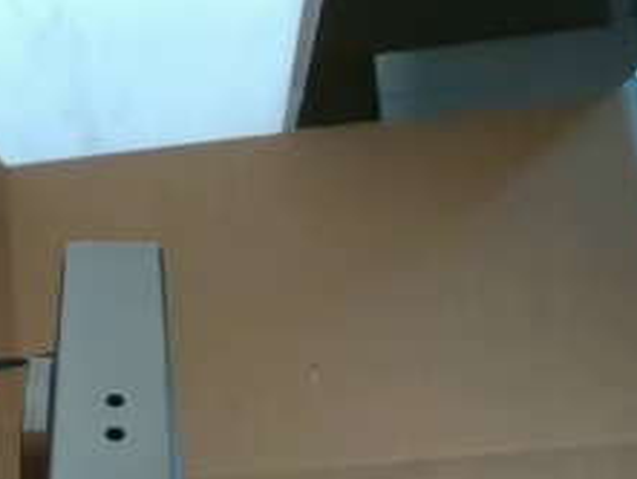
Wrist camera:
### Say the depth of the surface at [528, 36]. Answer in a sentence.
The surface at [528, 36] has a depth from the camera of 1.243 m.

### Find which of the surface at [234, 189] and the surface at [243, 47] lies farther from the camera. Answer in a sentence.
Depth comparison of the surface at [234, 189] and the surface at [243, 47]: the farther is the surface at [234, 189].

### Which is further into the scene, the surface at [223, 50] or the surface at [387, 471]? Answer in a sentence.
Measured from the camera, the farther of the surface at [223, 50] and the surface at [387, 471] is the surface at [387, 471].

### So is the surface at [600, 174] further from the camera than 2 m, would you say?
No

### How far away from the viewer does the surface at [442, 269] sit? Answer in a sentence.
The distance from the camera to the surface at [442, 269] is 1.177 m.

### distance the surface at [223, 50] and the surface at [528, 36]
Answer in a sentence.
Taking depth into account, the surface at [223, 50] and the surface at [528, 36] are 0.480 m apart.

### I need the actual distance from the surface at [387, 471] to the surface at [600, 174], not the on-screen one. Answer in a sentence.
The straight-line distance between the surface at [387, 471] and the surface at [600, 174] is 0.437 m.

